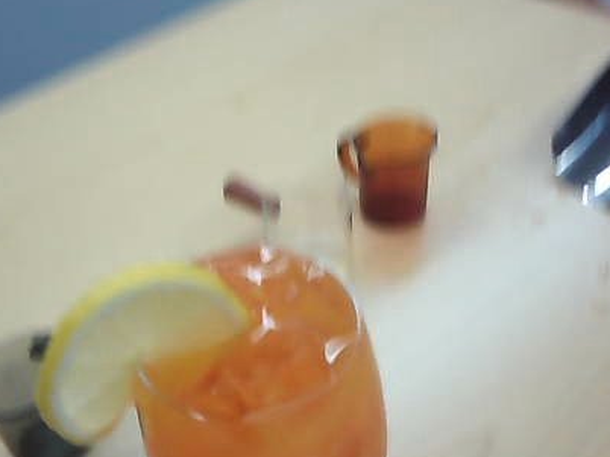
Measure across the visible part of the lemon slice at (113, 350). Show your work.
Actual size ≈ 5.5 cm
Edge pixels: (38, 407), (215, 273)
Apparent size = √((215 - 38)² + (407 - 273)²) = 222 px
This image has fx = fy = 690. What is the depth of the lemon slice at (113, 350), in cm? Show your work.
Depth = focal length · actual size / apparent size = 690 · 5.5 / 222 = 17.1 cm
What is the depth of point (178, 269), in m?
0.17
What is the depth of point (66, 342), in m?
0.16
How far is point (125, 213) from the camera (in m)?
0.57
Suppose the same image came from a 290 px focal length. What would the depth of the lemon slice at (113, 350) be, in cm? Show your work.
Depth = focal length · actual size / apparent size = 290 · 5.5 / 222 = 7.2 cm
